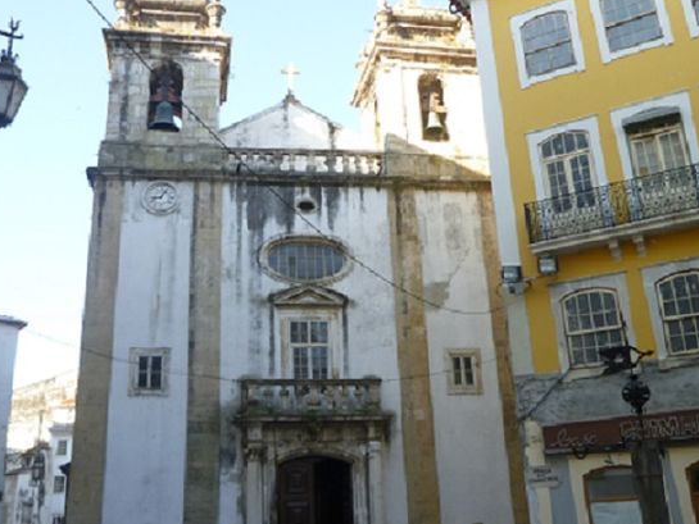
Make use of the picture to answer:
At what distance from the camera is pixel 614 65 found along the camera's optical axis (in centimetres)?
1694

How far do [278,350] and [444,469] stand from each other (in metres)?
5.18

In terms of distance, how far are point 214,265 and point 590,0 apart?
37.0ft

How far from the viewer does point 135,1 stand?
80.0ft

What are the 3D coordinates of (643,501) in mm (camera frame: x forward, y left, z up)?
(9963, -3548, -2902)

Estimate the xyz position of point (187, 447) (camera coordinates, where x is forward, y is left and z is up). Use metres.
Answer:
(19.68, 3.98, -4.57)

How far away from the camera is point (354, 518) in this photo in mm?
19866

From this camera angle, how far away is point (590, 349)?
1566 cm

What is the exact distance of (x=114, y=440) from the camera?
63.9 feet

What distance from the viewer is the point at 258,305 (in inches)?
844

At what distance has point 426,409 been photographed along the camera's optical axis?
68.6 feet

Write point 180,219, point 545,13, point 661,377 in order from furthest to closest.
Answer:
point 180,219 > point 545,13 > point 661,377

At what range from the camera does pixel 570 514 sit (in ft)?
49.0

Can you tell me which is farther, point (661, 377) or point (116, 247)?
point (116, 247)

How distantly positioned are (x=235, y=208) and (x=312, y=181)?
7.72 ft

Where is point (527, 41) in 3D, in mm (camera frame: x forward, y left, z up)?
(18112, -3971, 4932)

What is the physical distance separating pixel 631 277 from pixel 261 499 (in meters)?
10.1

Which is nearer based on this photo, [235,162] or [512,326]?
[512,326]

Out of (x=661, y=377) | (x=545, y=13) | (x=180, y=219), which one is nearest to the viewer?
(x=661, y=377)

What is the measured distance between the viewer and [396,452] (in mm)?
20476

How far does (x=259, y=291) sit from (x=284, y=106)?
24.0 ft

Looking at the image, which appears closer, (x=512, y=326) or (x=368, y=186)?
(x=512, y=326)

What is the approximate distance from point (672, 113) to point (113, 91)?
15203mm
